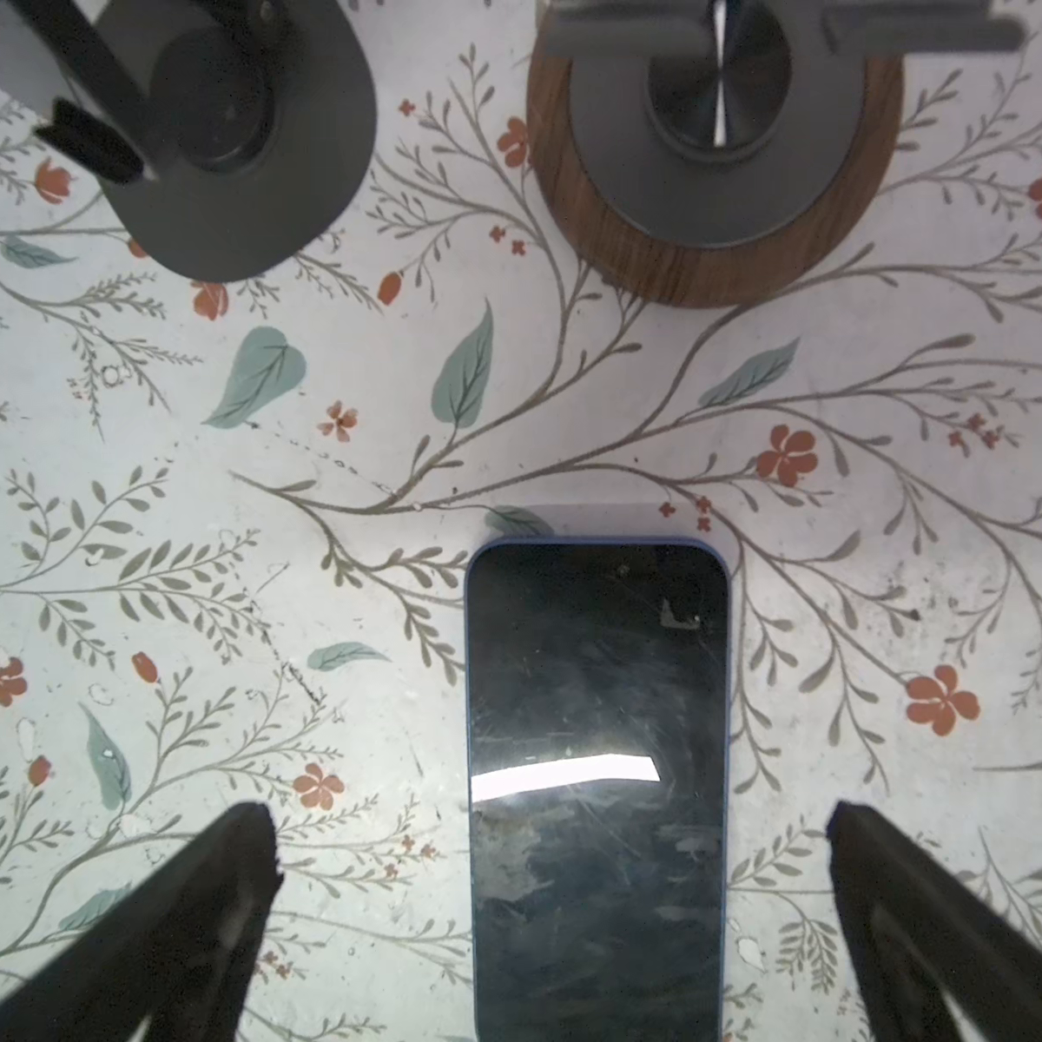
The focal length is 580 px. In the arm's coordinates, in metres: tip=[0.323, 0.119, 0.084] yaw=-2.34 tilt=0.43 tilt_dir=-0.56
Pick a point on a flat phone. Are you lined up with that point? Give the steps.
Flat phone: at (598, 768)
Going straight down, the gripper lands at: (578, 699)
Offset right in the image ≈ 0.005 m
Offset up in the image ≈ -0.018 m
Image right, in the arm's axes = (cos(yaw), sin(yaw)) = (cos(-2.34), sin(-2.34)) = (-0.696, -0.718)
Image up, in the arm's axes = (-sin(yaw), cos(yaw)) = (0.718, -0.696)
Move = offset right × image right + offset up × image up = 0.005 × (-0.696, -0.718) + (-0.018) × (0.718, -0.696) = (-0.016, 0.009) m
New position = tip + move = (0.323, 0.119) + (-0.016, 0.009) = (0.307, 0.128) m
Length of the move = √((-0.016)² + 0.009²) = 0.018 m
Lined up (within 0.02 m)? 0.018 < 0.02, so yes
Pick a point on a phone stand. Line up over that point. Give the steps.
Phone stand: at (715, 153)
Going straight down, the gripper lands at: (578, 699)
Offset right in the image ≈ 0.033 m
Offset up in the image ≈ 0.131 m
Image right, in the arm's axes = (cos(yaw), sin(yaw)) = (cos(-2.34), sin(-2.34)) = (-0.696, -0.718)
Image up, in the arm's axes = (-sin(yaw), cos(yaw)) = (0.718, -0.696)
Move = offset right × image right + offset up × image up = 0.033 × (-0.696, -0.718) + 0.131 × (0.718, -0.696) = (0.071, -0.115) m
New position = tip + move = (0.323, 0.119) + (0.071, -0.115) = (0.394, 0.004) m
Length of the move = √(0.071² + (-0.115)²) = 0.135 m
Lined up before the move (within 0.02 m)? 0.135 ≥ 0.02, so no
